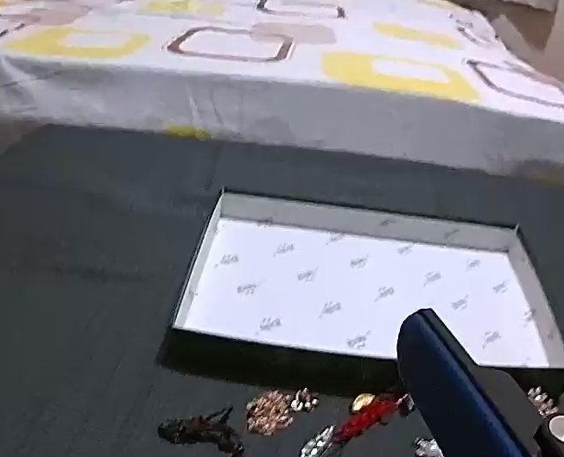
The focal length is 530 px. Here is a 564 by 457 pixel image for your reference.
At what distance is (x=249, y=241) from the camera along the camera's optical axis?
1.728 ft

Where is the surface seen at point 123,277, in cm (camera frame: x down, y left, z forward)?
(4.5, 14.0, 45.8)

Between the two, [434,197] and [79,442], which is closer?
[79,442]

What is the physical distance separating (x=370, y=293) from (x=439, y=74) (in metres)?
0.535

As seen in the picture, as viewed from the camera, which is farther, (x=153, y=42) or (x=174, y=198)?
(x=153, y=42)

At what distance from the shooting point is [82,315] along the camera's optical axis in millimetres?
410

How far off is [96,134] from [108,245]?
12.28 inches

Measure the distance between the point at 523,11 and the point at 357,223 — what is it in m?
1.906

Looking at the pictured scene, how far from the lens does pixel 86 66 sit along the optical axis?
768mm

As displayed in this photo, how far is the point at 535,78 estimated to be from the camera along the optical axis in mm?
995

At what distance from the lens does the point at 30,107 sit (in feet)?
2.543

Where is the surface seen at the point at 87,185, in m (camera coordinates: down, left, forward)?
(-0.048, 0.224, 0.587)

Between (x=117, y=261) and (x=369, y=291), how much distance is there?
23.3cm

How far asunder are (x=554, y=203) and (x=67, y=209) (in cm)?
65.0

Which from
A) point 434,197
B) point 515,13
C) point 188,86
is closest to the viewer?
point 434,197

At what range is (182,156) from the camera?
705 mm

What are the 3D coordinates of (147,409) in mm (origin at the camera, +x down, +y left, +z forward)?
(127, 88, 347)

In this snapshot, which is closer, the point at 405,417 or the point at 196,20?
the point at 405,417

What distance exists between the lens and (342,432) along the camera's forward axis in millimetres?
348

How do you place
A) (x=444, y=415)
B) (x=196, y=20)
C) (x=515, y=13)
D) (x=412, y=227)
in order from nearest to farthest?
1. (x=444, y=415)
2. (x=412, y=227)
3. (x=196, y=20)
4. (x=515, y=13)

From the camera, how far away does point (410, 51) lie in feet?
3.284

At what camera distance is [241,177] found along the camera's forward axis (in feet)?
2.217

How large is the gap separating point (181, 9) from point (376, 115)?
0.663 meters
